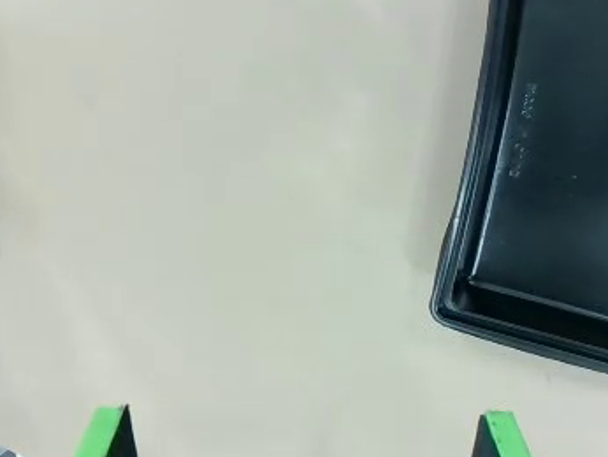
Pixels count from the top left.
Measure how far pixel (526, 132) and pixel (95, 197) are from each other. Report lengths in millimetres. approx. 262 millimetres
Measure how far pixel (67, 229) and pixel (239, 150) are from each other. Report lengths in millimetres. approx. 149 millimetres
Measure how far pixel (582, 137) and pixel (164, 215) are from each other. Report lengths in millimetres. approx. 237 millimetres
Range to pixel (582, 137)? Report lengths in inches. approx. 10.4 inches
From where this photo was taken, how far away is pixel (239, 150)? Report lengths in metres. approx. 0.338 metres
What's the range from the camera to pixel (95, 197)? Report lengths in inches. approx. 15.3 inches
